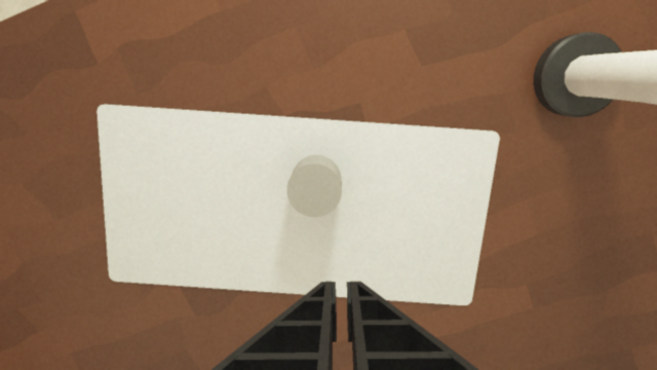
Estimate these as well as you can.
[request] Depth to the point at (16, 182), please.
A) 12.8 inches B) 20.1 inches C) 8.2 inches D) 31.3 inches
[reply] B
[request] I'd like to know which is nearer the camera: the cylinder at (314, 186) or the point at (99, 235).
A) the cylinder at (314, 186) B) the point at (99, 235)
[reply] A
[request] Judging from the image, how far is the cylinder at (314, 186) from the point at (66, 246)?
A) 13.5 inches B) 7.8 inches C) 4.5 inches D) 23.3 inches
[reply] A
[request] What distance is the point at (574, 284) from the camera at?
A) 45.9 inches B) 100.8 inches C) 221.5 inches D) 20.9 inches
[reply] D
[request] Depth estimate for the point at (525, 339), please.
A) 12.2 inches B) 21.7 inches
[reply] B
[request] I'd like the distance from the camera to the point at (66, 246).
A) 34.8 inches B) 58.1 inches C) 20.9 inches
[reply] C
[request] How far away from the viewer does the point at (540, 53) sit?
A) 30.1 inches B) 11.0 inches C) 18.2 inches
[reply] C
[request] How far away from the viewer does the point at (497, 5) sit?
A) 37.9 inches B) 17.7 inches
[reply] B
